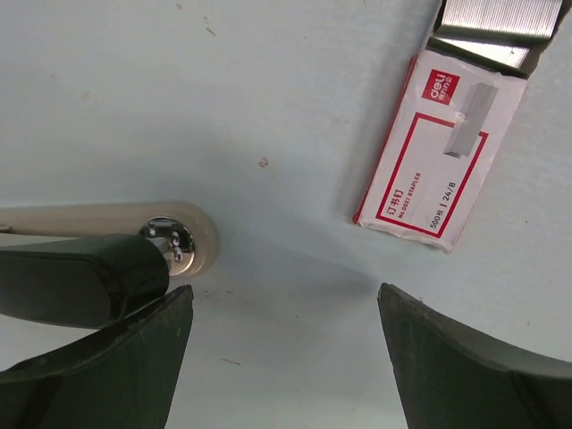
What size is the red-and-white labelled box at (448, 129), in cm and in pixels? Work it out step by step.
Real size ≈ 6.4 cm
Opposite edges: (408, 239), (471, 66)
Size in the image = √((471 - 408)² + (239 - 66)²) = 184 px
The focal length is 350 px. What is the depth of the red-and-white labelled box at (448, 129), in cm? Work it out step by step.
Depth = focal length × real size / size in the image = 350 × 6.4 / 184 = 12.2 cm
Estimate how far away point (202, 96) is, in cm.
14.2
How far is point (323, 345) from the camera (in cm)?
17.5
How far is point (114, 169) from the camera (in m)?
0.161
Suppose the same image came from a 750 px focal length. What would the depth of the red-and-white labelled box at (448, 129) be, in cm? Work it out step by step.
Depth = focal length × real size / size in the image = 750 × 6.4 / 184 = 26.1 cm
